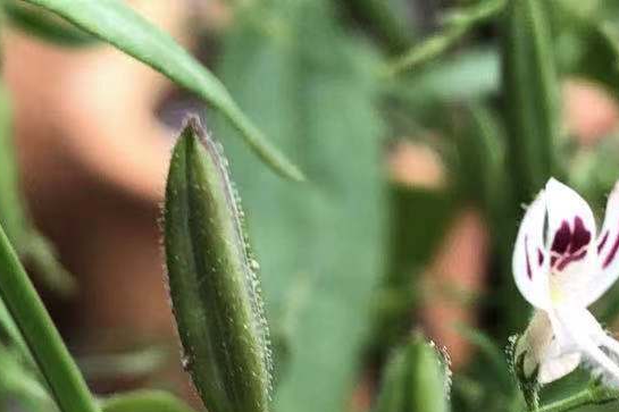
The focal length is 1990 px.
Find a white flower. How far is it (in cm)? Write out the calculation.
Location: (577, 285)
Opposite edges: (562, 183), (597, 371)
Size in pixels = √((597 - 562)² + (371 - 183)²) = 191 px
Physical size ≈ 1.0 cm
Distance from the camera = focal length · physical size / size in pixels = 1990 · 1.0 / 191 = 10.4 cm
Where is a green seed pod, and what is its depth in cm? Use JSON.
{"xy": [217, 305], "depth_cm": 10.2}
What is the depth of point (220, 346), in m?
0.103
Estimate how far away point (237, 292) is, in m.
0.102
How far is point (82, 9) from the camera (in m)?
0.110
